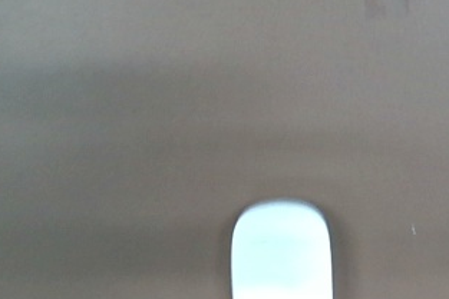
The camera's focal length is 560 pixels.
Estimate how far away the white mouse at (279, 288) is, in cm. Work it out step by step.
True size ≈ 5.9 cm
Edge pixels: (233, 288), (332, 288)
Size in the image = 332 − 233 = 99 px
Depth = focal length × true size / size in the image = 560 × 5.9 / 99 = 33.4 cm
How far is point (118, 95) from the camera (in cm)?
30.8
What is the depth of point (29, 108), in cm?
31.2
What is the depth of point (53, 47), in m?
0.301
